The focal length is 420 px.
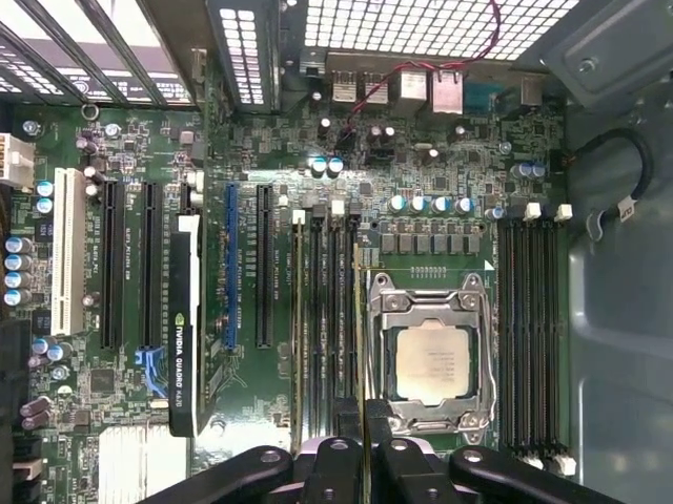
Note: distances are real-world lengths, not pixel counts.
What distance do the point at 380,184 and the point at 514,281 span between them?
0.102 m

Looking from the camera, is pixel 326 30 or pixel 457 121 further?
pixel 457 121

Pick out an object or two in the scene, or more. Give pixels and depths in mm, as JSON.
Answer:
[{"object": "socket", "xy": [434, 356], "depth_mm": 239}]

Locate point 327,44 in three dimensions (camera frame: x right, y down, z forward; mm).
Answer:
(-4, -104, 203)

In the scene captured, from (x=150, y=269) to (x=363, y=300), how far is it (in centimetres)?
11.8

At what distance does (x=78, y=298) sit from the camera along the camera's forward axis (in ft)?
0.707

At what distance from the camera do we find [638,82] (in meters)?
0.183

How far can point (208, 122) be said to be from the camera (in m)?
0.165

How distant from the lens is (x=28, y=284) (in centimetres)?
21.8

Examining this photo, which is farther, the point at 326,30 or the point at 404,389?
the point at 404,389

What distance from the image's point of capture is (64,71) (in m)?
0.193

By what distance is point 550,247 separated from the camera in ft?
0.828

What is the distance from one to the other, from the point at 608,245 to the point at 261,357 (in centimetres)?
20.7

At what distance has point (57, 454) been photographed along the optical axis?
8.64 inches

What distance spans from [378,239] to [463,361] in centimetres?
8.7

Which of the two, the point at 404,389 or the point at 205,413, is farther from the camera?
the point at 404,389

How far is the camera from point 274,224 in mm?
238

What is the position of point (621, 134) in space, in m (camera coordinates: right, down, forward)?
(0.146, -0.063, 0.210)
